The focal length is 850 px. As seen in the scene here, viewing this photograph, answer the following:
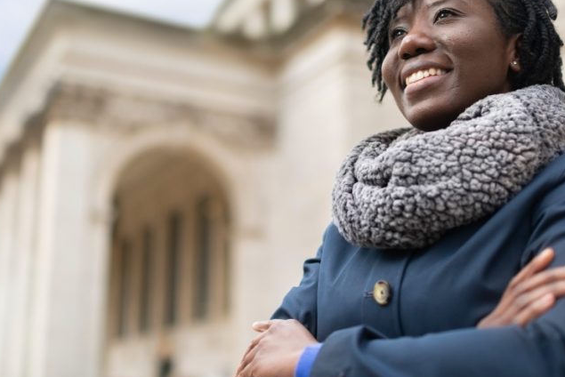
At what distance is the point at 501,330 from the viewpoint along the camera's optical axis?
4.59 feet

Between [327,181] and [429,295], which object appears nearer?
[429,295]

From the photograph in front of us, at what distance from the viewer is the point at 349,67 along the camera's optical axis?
18.3m

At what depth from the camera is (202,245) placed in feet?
84.3

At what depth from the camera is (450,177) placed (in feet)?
5.28

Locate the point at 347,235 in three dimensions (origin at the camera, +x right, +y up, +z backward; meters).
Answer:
(0.14, -0.10, -1.83)

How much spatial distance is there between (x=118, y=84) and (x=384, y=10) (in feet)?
57.6

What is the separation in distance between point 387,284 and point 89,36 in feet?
59.7

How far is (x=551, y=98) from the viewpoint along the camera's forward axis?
5.82 feet

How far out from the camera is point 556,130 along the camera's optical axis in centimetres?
168

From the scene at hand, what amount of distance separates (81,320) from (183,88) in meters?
5.84

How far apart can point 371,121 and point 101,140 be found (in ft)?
19.5

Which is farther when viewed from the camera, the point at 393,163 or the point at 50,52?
the point at 50,52

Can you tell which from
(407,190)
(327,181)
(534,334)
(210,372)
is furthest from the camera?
(210,372)

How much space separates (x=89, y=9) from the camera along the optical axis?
18765 mm

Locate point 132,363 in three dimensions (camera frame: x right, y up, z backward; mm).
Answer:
(-5160, -6000, -29346)

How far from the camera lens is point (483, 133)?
161cm

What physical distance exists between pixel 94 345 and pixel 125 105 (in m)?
5.34

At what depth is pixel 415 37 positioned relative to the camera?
6.20ft

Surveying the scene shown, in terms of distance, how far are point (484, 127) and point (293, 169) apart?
18391 mm

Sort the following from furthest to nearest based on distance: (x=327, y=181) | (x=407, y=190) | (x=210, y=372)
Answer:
(x=210, y=372) → (x=327, y=181) → (x=407, y=190)

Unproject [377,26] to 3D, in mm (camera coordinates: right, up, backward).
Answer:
(245, 417, -2184)

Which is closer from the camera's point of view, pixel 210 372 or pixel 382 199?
pixel 382 199
